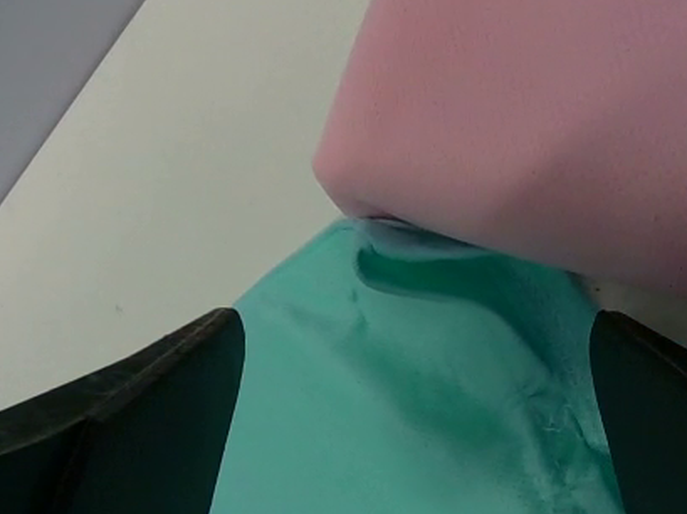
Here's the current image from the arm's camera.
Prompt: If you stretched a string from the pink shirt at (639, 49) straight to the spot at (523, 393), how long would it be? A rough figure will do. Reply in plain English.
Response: That's roughly 3 in.

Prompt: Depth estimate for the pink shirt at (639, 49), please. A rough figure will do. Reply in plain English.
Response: Somewhere near 4 in.

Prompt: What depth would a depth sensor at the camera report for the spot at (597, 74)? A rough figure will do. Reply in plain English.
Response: Roughly 4 in from the viewpoint.

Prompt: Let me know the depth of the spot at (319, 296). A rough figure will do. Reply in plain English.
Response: About 8 in from the camera.

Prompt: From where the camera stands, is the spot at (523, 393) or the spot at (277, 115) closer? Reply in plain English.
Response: The spot at (523, 393).

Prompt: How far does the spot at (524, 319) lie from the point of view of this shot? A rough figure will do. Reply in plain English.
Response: The depth is 6 in.

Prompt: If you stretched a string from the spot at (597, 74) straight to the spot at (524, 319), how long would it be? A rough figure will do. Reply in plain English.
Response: Roughly 3 in.

